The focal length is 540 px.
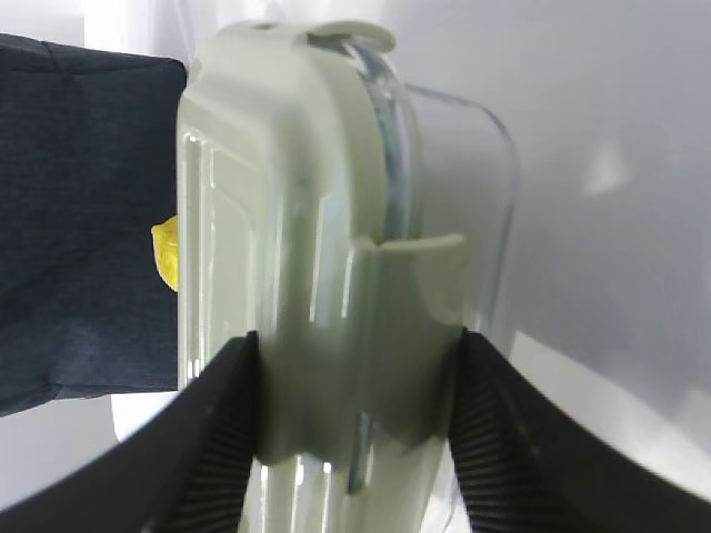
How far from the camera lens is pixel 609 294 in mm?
114

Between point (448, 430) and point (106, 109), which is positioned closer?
point (448, 430)

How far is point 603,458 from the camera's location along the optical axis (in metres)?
0.071

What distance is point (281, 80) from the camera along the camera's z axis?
10.6cm

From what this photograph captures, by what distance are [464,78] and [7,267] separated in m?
0.275

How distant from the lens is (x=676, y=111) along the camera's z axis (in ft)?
0.327

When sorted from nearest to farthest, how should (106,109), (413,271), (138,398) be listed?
1. (413,271)
2. (106,109)
3. (138,398)

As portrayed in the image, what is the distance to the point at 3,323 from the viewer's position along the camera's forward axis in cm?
30.6

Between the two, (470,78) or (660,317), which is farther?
(470,78)

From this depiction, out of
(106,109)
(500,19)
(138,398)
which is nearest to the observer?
(500,19)

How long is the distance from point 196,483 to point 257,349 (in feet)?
0.124

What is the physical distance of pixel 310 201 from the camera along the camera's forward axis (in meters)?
0.097

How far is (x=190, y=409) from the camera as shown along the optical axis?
0.275 feet

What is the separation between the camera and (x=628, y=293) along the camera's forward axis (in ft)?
0.364

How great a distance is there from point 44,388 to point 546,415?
363 millimetres

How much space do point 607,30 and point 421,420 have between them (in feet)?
0.279

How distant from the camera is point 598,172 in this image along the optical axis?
11.4 cm

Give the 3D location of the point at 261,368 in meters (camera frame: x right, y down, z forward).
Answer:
(-0.019, 0.024, 0.106)

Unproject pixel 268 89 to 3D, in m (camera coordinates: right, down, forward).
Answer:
(-0.018, -0.031, 0.108)

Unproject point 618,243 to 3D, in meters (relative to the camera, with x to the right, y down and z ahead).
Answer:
(0.053, -0.001, 0.112)

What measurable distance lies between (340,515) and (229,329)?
0.054 meters

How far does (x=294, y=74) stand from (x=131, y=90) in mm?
279
